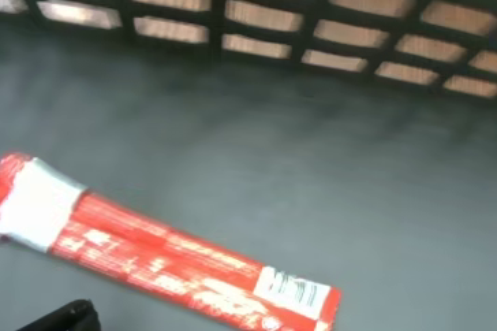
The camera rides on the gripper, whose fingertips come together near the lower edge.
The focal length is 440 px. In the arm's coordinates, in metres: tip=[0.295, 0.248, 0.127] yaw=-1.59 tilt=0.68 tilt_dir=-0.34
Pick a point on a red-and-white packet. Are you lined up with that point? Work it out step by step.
Red-and-white packet: pixel (45, 212)
Going straight down, the gripper lands at: (252, 284)
Offset right in the picture ≈ -0.088 m
Offset up in the picture ≈ 0.029 m
Picture right, in the arm's axes = (cos(yaw), sin(yaw)) = (cos(-1.59), sin(-1.59)) = (-0.019, -1.000)
Picture up, in the arm's axes = (-sin(yaw), cos(yaw)) = (1.000, -0.019)
Move = offset right · picture right + offset up · picture up = -0.088 · (-0.019, -1.000) + 0.029 · (1.000, -0.019) = (0.031, 0.087) m
New position = tip + move = (0.295, 0.248) + (0.031, 0.087) = (0.326, 0.335) m
Distance to move = √(0.031² + 0.087²) = 0.092 m
Lined up (within 0.02 m)? 0.092 ≥ 0.02, so no
